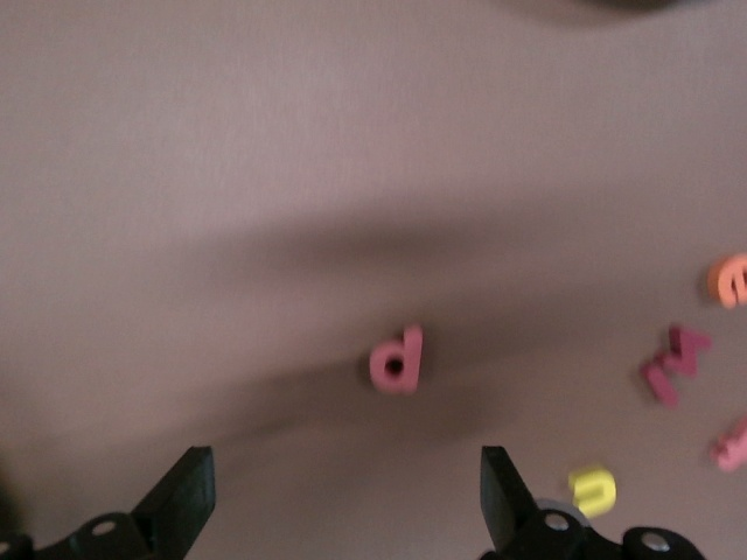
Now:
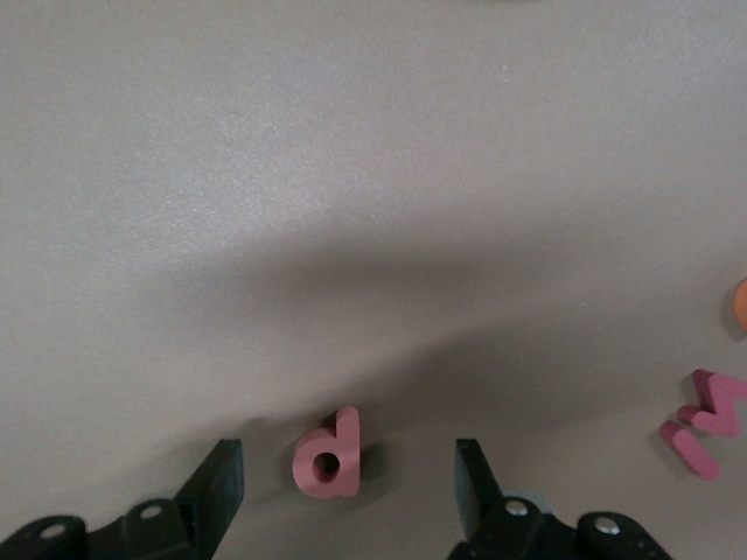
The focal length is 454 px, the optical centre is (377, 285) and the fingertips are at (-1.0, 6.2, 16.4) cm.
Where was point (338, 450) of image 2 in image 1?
[404, 357]
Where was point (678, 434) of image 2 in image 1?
[651, 372]
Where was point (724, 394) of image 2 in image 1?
[690, 344]
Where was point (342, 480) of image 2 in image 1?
[405, 381]
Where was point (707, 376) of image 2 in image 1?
[679, 329]
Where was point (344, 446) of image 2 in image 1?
[409, 354]
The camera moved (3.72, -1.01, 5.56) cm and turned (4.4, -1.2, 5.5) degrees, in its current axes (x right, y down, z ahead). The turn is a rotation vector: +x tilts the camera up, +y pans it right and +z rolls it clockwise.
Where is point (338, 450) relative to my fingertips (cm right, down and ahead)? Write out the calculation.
Match in image 1: (404, 357)
Lens distortion: small
With the camera's turn undone = (404, 357) rotated by (-4.4, 1.2, -5.5) degrees = (423, 390)
Shift in x = 423 - 338 = 85 px
Pixels from centre = 423 - 377 = 46 px
Depth = (focal length · move right - pixels from centre · move ahead) / shift = (454 · 3.72 - 46 · 5.56) / 85 = (1688.88 - 255.76) / 85 = 1433.12 / 85 = 16.9 cm
Right of the camera = (x - centre x) · depth / focal length = (338 - 377) · 16.9 / 454 = -1.5 cm
Down from the camera = (y - centre y) · depth / focal length = (450 - 285) · 16.9 / 454 = 6.1 cm
From the fingertips = (right, down, depth) - fingertips = (-1.5, 6.1, 16.9) - (-1.0, 6.2, 16.4) = (-0.5, -0.1, 0.5) cm
Is that point where the fingertips would close? yes
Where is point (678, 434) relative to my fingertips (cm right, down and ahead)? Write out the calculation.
Match in image 1: (651, 372)
Lens distortion: small
With the camera's turn undone = (651, 372) rotated by (-4.4, 1.2, -5.5) degrees = (678, 382)
Shift in y = 382 - 434 = -52 px
Pixels from centre = 382 - 285 = 97 px
Depth = (focal length · move down - pixels from centre · move ahead) / shift = (454 · (-1.01) - 97 · 5.56) / (-52) = (-458.54 - 539.32) / (-52) = -997.86 / (-52) = 19.2 cm
Right of the camera ≈ 12.9 cm
Down from the camera ≈ 6.4 cm
From the fingertips = (right, down, depth) - fingertips = (12.9, 6.4, 19.2) - (-1.0, 6.2, 16.4) = (13.9, 0.2, 2.8) cm
Is that point where the fingertips would close? no
